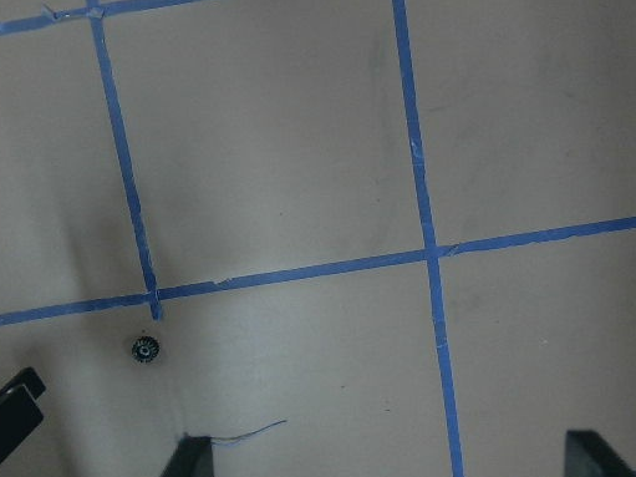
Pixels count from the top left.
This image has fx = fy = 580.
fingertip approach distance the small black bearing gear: 35 cm
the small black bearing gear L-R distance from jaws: 19 cm left
